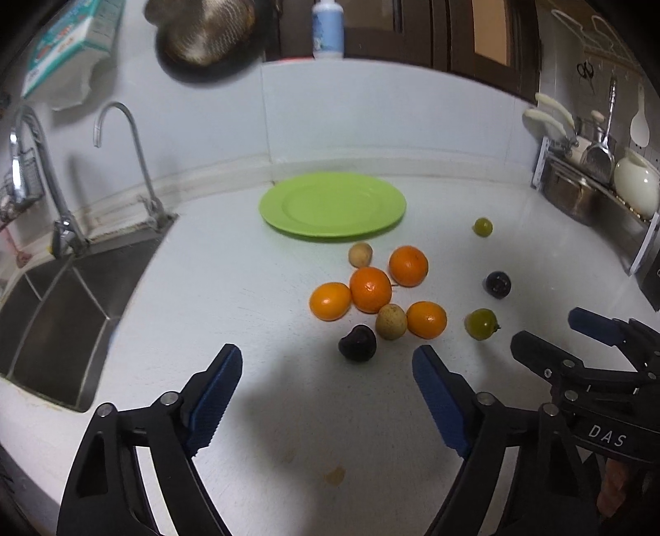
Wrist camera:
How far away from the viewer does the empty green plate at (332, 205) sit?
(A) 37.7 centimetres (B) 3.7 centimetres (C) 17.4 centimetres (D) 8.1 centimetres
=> (A) 37.7 centimetres
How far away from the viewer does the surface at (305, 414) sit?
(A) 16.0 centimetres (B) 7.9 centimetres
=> (A) 16.0 centimetres
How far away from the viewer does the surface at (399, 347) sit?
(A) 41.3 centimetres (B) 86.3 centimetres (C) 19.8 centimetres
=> (C) 19.8 centimetres
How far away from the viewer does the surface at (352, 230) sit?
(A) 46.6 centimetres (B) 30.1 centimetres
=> (B) 30.1 centimetres
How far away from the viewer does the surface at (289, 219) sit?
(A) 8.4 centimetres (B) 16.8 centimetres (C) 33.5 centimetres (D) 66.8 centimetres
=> (C) 33.5 centimetres
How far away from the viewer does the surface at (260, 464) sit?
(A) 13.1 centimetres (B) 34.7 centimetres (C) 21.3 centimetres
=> (A) 13.1 centimetres
